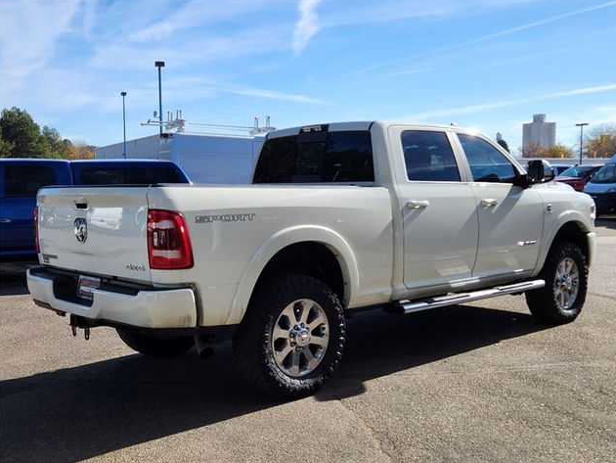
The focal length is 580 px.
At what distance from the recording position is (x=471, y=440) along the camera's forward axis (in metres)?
3.53

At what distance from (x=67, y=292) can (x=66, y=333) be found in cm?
210

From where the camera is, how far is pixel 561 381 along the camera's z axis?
455 centimetres

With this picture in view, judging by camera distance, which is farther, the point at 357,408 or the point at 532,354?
the point at 532,354

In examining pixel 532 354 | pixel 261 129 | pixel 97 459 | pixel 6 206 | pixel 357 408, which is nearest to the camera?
pixel 97 459

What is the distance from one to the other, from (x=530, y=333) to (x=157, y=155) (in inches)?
521

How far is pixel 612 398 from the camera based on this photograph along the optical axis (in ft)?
13.7

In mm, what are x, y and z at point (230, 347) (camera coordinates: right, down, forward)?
(-749, 1112, 5623)

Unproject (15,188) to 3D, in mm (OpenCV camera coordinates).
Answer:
(-4596, -676, 9162)

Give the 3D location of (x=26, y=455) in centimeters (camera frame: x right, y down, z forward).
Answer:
(-164, 130, 340)

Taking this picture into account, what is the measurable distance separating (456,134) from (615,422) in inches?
111

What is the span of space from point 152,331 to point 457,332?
3579 millimetres

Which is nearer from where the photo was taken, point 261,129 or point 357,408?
point 357,408

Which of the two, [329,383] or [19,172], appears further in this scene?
[19,172]

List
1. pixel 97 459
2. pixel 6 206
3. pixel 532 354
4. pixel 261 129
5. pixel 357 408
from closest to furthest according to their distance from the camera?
pixel 97 459, pixel 357 408, pixel 532 354, pixel 6 206, pixel 261 129

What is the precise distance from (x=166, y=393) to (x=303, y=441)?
1.35 metres

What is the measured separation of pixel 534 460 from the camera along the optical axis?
3.29 m

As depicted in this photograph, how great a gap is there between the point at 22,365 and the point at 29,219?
4.52m

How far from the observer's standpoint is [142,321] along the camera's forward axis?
355 cm

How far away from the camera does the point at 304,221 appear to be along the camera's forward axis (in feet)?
13.6

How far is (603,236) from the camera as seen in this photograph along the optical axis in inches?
610

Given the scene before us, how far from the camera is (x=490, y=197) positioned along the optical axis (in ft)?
17.9

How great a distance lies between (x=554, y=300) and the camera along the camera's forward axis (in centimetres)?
612
